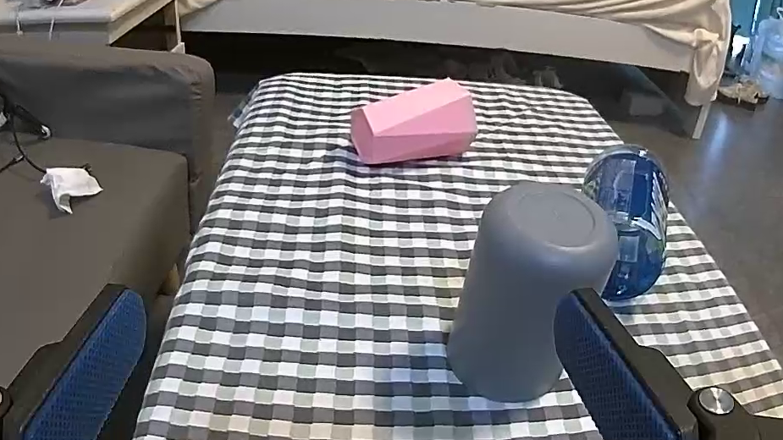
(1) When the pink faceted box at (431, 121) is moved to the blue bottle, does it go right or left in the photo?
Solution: right
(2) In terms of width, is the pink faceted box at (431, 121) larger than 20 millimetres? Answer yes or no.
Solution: yes
